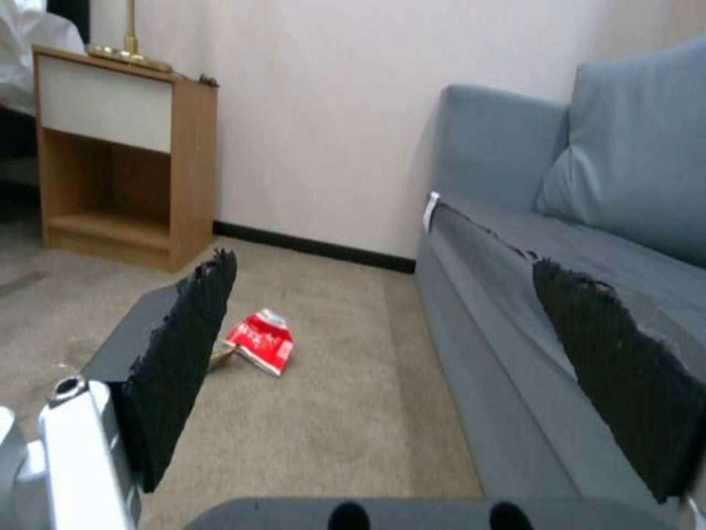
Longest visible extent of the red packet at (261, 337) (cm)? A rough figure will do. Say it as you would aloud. fourteen centimetres
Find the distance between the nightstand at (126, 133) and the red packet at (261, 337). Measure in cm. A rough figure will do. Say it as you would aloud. sixty-two centimetres
